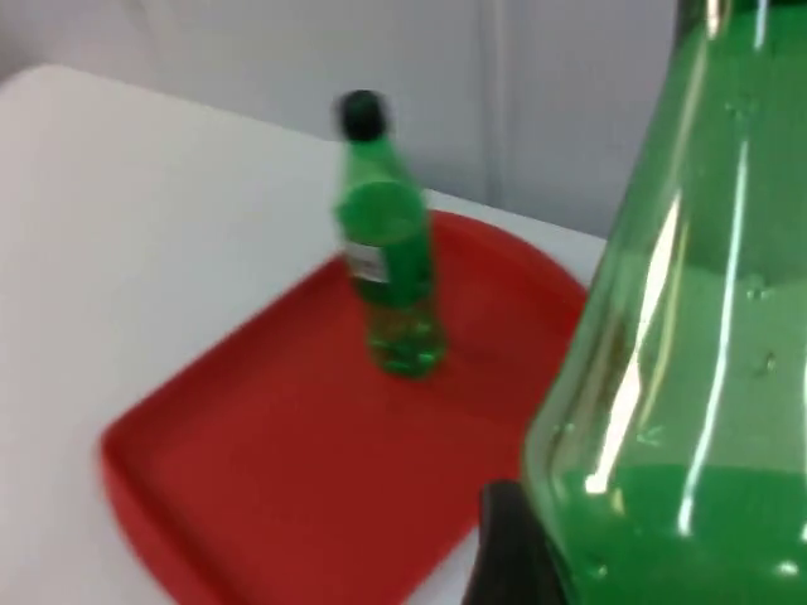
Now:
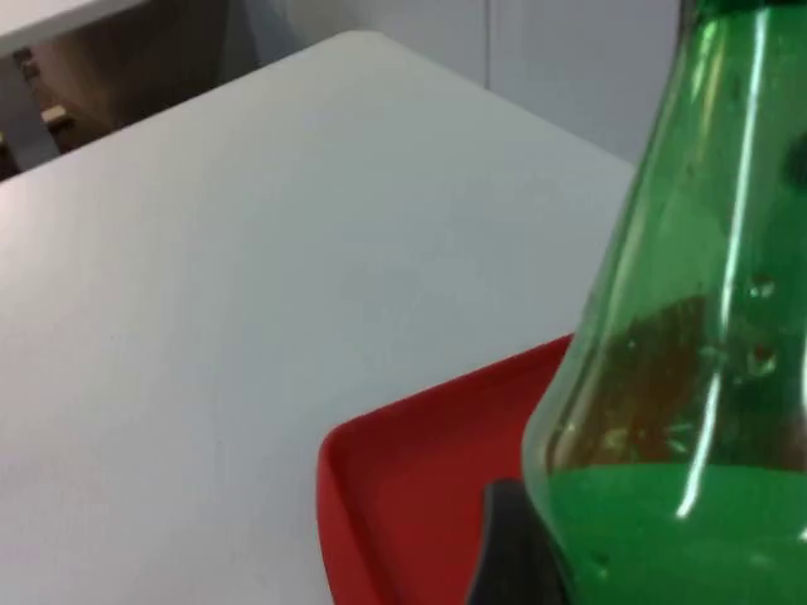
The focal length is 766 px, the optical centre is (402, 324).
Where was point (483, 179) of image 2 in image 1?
[206, 179]
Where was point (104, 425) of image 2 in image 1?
out of view
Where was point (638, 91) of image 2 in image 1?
[306, 75]
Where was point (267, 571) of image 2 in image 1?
[87, 557]
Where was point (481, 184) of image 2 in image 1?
[204, 184]
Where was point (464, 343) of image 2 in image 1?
[217, 323]
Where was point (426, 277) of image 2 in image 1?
[173, 277]
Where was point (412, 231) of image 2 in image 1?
[152, 240]
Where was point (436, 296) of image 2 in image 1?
[185, 291]
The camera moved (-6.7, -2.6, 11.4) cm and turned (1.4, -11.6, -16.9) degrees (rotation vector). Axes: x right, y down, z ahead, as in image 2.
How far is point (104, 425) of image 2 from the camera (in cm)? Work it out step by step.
In image 1: out of view, so can't triangulate
Depth by eye ≈ 54.6 cm
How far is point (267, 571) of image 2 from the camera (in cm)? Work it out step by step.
In image 1: (87, 557)
Lens distortion: small
Corrected for the turn = (87, 557) rotated by (-1.4, 11.6, 16.9) degrees = (201, 487)
Parallax in y = 487 − 571 = -84 px
Pixels from centre = 487 − 324 = 163 px
Depth = (focal length × move down − pixels from centre × move ahead) / parallax = (766 × (-2.6) − 163 × 11.4) / (-84) = (-1991.6 − 1858.2) / (-84) = -3849.8 / (-84) = 45.8 cm
